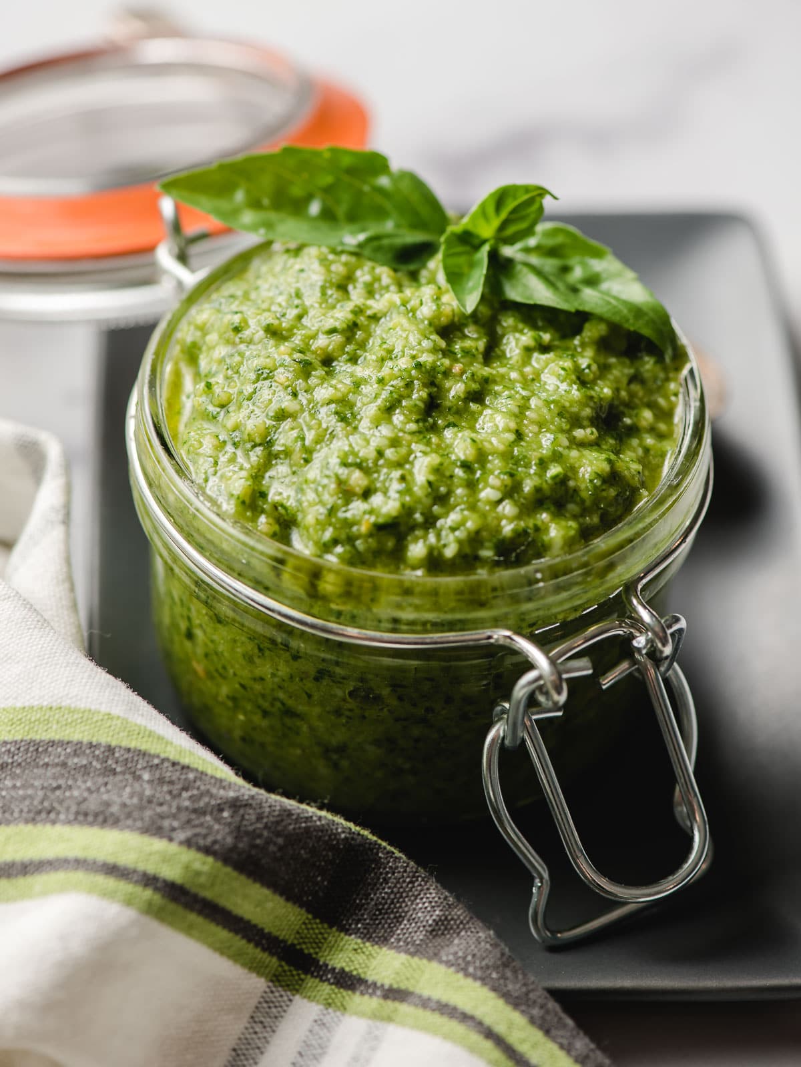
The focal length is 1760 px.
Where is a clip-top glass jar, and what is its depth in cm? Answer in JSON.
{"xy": [376, 637], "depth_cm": 27.4}
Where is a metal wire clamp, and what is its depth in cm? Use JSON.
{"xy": [528, 687], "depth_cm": 26.4}
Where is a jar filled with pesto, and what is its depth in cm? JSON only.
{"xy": [398, 515], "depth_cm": 27.1}
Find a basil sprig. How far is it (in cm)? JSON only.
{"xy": [425, 227], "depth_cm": 31.2}
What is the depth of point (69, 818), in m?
0.266
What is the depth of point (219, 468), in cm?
28.3
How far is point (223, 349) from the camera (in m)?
0.296
